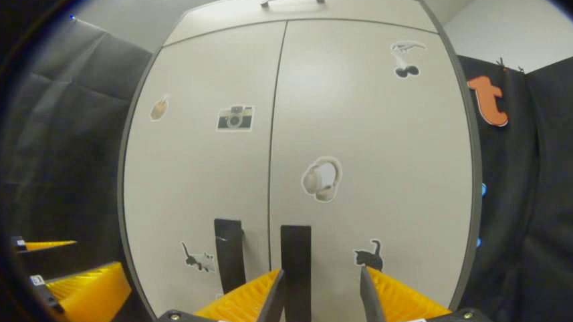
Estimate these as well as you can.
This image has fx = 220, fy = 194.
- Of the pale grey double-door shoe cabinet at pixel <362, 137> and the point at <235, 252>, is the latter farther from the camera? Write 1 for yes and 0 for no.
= 0
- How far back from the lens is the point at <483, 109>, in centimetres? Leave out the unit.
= 60.0
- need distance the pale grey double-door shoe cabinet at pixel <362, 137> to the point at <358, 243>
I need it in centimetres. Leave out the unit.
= 13.4
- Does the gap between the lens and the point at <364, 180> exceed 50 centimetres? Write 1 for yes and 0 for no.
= 0
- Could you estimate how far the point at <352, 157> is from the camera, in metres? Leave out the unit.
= 0.223
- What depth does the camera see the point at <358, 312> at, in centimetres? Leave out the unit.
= 18.8
